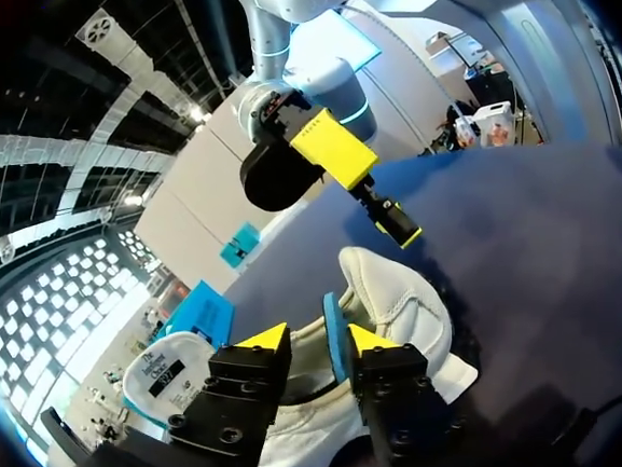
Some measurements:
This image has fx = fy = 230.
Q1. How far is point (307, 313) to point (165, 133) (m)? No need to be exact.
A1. 7.0

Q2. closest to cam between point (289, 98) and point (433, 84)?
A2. point (289, 98)

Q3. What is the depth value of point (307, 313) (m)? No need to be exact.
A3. 0.3

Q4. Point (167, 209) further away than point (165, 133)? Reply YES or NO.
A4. NO.

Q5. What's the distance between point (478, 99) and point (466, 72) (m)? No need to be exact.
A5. 0.3

